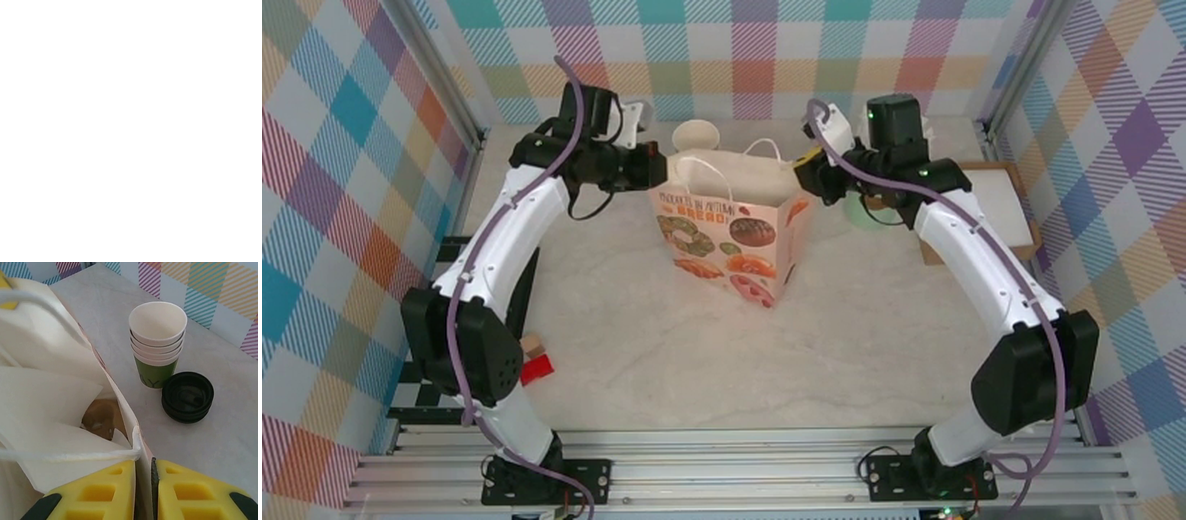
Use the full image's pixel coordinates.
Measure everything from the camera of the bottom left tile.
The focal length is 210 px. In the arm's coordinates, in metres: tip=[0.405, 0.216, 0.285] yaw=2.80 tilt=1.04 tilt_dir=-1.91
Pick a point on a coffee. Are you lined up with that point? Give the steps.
Coffee: pixel (100, 418)
Where the gripper would land if lowered straight down: (144, 513)
Gap right in the image ≈ -0.074 m
Gap up in the image ≈ 0.139 m
Image right, in the arm's axes = (cos(yaw), sin(yaw)) = (cos(2.80), sin(2.80)) = (-0.942, 0.335)
Image up, in the arm's axes = (-sin(yaw), cos(yaw)) = (-0.335, -0.942)
Move = gap right × image right + gap up × image up = -0.074 × (-0.942, 0.335) + 0.139 × (-0.335, -0.942) = (0.023, -0.156) m
New position = tip + move = (0.405, 0.216) + (0.023, -0.156) = (0.428, 0.060) m
Length of the move = √(0.023² + (-0.156)²) = 0.158 m
Lined up (within 0.02 m)? 0.158 ≥ 0.02, so no
